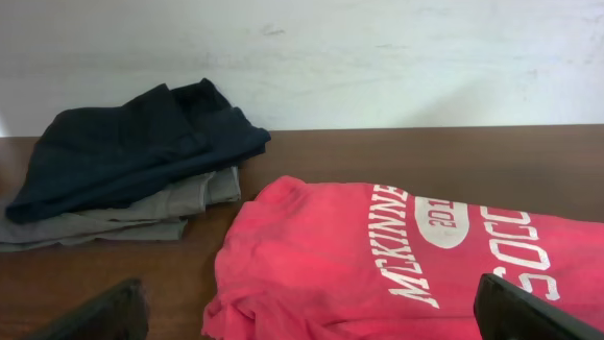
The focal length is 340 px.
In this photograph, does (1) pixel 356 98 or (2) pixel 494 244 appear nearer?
(2) pixel 494 244

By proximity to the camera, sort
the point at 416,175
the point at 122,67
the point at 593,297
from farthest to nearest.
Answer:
the point at 122,67 → the point at 416,175 → the point at 593,297

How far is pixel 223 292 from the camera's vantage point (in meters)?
0.278

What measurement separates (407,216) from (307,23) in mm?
351

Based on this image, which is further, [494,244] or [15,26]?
[15,26]

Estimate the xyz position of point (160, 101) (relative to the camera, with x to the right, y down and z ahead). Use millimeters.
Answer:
(-220, -106, 534)

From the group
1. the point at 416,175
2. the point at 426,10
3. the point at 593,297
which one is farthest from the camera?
the point at 426,10

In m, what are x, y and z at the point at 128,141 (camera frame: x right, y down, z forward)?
(-0.248, -0.041, 0.493)

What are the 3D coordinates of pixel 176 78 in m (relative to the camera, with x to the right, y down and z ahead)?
(-0.214, -0.157, 0.589)

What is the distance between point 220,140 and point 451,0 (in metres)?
0.417

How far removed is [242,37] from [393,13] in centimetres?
24.6

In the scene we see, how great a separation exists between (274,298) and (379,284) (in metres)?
0.092

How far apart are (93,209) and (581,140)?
29.03 inches

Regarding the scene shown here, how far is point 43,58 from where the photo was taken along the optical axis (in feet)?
1.891

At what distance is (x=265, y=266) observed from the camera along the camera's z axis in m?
0.309

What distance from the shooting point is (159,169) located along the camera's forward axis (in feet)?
1.316

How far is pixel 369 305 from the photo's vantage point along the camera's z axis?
276 millimetres

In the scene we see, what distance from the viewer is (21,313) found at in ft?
0.980

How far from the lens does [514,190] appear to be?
0.435 meters

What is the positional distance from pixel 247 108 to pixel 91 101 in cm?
27.7

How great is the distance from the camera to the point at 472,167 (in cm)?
49.0

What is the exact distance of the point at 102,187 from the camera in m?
0.386
